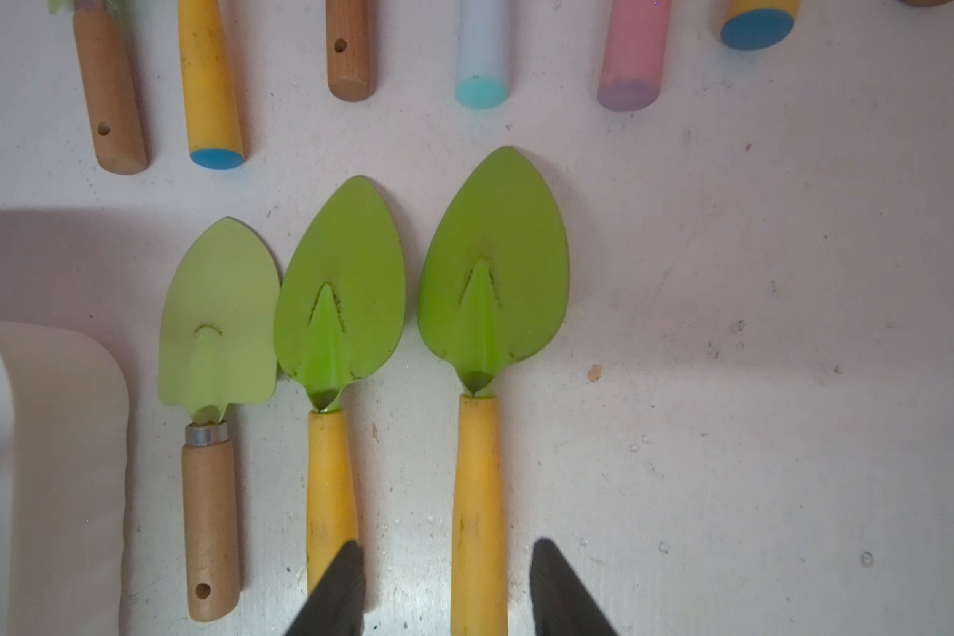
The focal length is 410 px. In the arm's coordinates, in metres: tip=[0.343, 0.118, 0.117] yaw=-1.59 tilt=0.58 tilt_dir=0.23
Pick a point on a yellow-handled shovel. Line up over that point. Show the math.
Yellow-handled shovel: at (478, 503)
Where the gripper would land: (477, 478)
Offset right in the image: about 0.000 m
Offset up in the image: about -0.009 m
Image right, in the arm's axes = (cos(yaw), sin(yaw)) = (cos(-1.59), sin(-1.59)) = (-0.019, -1.000)
Image up, in the arm's axes = (-sin(yaw), cos(yaw)) = (1.000, -0.019)
Move = offset right * image right + offset up * image up = 0.000 * (-0.019, -1.000) + (-0.009) * (1.000, -0.019) = (-0.009, 0.000) m
New position = tip + move = (0.343, 0.118) + (-0.009, 0.000) = (0.334, 0.118) m
Distance to move = sqrt((-0.009)^2 + 0.000^2) = 0.009 m
Lined up before the move (within 0.02 m)? 0.009 < 0.02, so yes
